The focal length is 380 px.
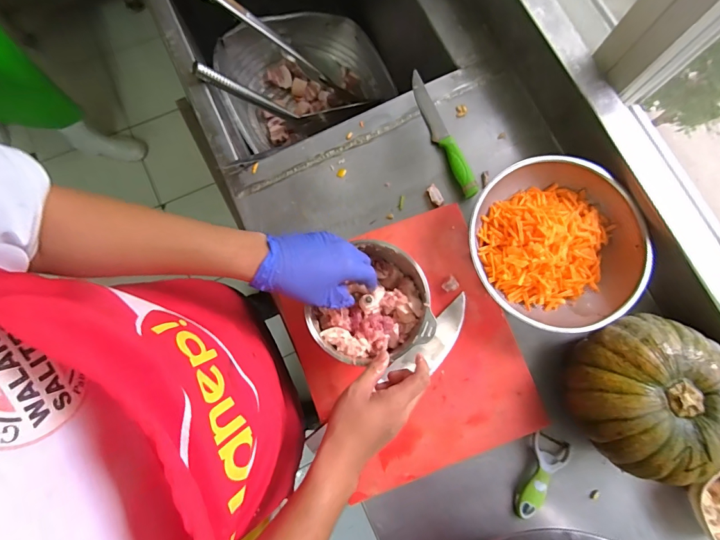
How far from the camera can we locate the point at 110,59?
5.439ft

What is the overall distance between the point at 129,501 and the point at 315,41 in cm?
119.1

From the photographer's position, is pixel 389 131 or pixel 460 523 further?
pixel 389 131

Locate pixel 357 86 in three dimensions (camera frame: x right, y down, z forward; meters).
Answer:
(-0.009, -0.556, 1.141)

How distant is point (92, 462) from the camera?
0.215 meters

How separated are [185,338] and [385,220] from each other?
42.9 centimetres

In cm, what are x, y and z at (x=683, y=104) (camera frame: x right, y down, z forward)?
(88.7, -45.3, 103.4)

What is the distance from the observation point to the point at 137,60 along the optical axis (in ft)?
5.391

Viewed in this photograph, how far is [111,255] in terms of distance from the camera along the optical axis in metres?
0.379

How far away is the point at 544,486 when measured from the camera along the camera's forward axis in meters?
0.572

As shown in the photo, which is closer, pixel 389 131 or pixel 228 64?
pixel 389 131

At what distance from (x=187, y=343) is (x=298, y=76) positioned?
99.9 centimetres

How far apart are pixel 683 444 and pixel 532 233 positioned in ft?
1.103

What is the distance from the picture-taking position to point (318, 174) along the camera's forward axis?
0.701m

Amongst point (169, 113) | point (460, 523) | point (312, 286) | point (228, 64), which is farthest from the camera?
point (169, 113)

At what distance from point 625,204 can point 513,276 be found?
0.688 ft

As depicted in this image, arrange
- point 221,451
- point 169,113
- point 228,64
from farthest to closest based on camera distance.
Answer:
point 169,113 → point 228,64 → point 221,451

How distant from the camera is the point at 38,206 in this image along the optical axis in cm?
33.4

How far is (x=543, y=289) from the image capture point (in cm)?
61.0

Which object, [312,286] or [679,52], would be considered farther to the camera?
[679,52]

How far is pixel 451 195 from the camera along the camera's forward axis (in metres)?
0.686

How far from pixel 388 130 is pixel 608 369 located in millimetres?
530

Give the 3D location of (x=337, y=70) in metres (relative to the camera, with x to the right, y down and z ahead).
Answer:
(-0.068, -0.593, 1.120)
